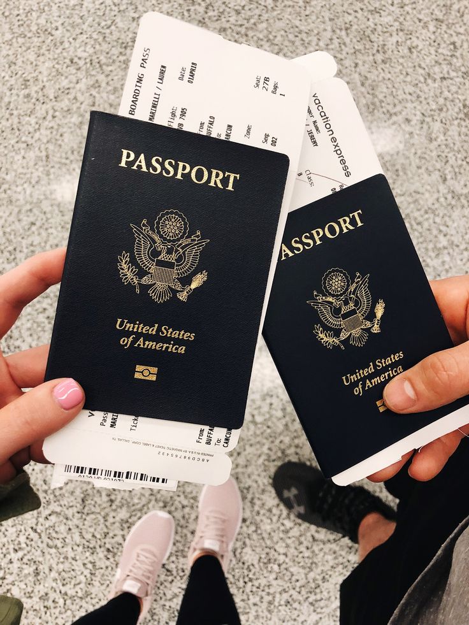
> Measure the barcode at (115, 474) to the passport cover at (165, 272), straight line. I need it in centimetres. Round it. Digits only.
9
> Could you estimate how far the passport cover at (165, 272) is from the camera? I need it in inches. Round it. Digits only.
10
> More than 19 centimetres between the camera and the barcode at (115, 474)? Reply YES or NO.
YES
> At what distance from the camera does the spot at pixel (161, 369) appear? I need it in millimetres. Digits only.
252
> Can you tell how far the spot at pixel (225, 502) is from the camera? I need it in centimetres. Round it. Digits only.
37
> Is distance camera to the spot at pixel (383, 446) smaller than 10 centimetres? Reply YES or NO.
NO
